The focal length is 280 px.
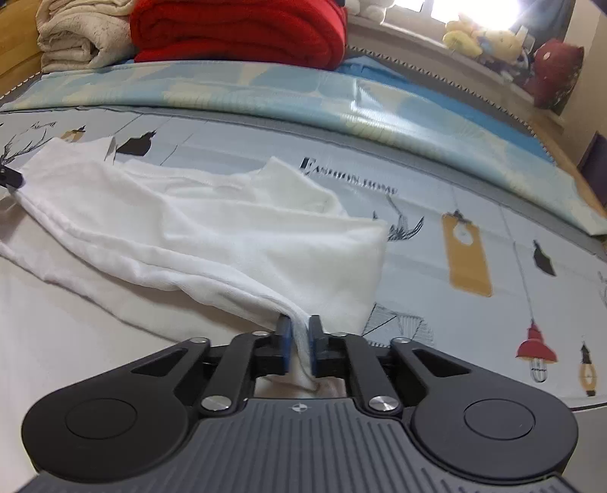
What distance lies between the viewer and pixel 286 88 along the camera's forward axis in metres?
0.483

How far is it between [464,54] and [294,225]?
113.5 cm

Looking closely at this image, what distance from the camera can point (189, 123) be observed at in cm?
38.1

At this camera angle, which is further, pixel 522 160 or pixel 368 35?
pixel 368 35

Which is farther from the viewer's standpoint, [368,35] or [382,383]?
[368,35]

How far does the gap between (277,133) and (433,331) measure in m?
0.328

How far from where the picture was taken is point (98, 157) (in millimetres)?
285

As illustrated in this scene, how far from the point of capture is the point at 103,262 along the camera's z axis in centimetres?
17.1

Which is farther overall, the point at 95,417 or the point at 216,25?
the point at 216,25

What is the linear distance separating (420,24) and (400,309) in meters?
1.231

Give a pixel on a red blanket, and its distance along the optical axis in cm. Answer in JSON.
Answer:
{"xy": [235, 30], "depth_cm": 50.2}

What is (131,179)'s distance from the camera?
0.711 feet

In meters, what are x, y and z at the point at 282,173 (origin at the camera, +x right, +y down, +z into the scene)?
(-0.020, -0.087, 0.296)

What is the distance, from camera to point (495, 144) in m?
0.535

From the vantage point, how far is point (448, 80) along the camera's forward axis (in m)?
0.853

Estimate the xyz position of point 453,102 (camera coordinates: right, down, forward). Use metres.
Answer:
(0.458, -0.457, 0.674)

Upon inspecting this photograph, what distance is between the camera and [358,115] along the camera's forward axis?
1.444 ft

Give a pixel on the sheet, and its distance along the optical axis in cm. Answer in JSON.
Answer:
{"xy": [474, 303], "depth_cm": 24.9}

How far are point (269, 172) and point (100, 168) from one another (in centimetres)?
18.3

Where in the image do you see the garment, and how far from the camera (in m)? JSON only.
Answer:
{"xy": [213, 235], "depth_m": 0.190}

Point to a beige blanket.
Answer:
[76,34]
